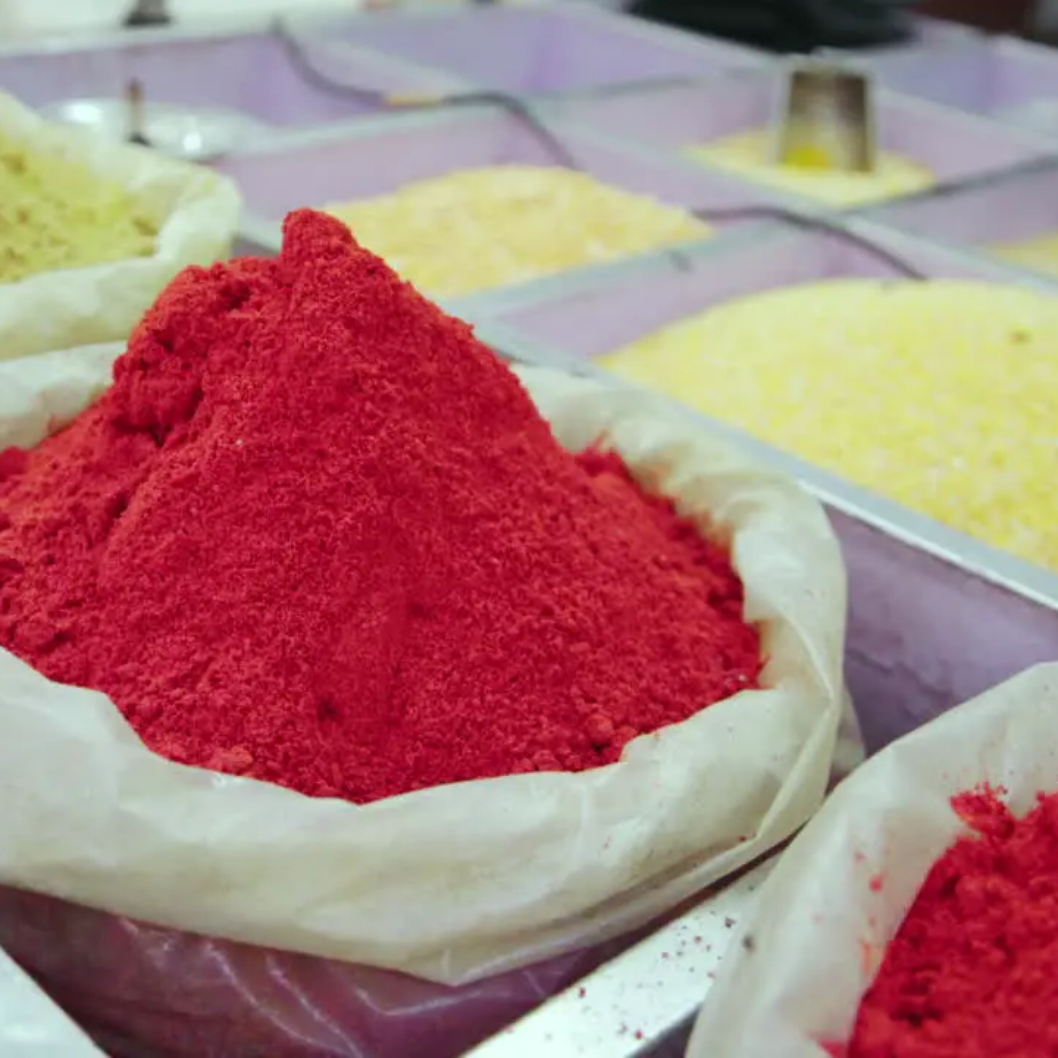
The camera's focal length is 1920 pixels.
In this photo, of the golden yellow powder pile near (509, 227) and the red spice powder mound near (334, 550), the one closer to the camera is the red spice powder mound.
